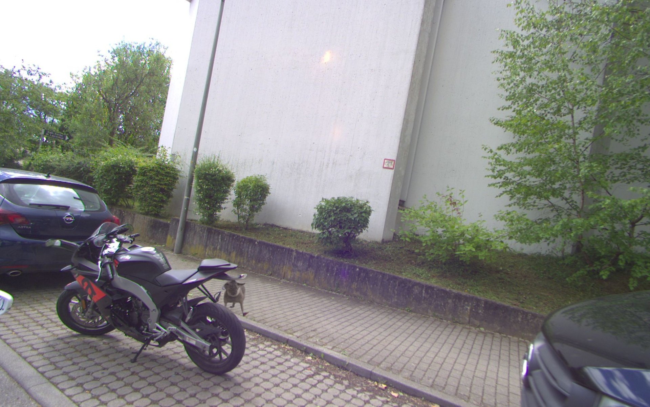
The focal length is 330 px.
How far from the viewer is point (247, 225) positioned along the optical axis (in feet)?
26.6

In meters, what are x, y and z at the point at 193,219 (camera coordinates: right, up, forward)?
(-3.44, -0.17, 8.65)

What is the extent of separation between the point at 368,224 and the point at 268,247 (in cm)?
211

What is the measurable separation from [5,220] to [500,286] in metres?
7.05

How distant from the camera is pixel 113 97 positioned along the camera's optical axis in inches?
596

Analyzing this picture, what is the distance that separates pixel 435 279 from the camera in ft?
19.1

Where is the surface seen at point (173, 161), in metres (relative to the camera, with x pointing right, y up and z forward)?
(-4.70, 1.50, 10.23)

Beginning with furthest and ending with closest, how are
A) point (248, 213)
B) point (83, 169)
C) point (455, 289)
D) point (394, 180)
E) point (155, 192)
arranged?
1. point (83, 169)
2. point (155, 192)
3. point (248, 213)
4. point (394, 180)
5. point (455, 289)

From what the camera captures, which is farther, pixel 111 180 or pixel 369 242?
pixel 111 180

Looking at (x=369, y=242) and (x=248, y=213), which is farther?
(x=248, y=213)

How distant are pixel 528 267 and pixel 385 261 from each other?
109 inches

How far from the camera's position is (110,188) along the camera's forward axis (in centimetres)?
964

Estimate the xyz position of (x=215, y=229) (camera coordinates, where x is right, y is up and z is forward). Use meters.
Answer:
(-2.51, -0.36, 7.57)

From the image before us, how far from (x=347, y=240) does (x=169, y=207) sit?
245 inches

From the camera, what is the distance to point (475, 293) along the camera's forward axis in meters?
5.42

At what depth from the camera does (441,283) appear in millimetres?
5734

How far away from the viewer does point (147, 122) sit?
16217 millimetres

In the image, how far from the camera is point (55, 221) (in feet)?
14.0

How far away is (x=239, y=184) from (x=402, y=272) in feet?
13.9

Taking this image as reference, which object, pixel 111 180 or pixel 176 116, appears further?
pixel 176 116

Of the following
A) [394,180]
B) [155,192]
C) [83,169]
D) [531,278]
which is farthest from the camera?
[83,169]

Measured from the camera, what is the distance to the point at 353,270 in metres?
6.09

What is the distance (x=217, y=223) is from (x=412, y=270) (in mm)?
4823
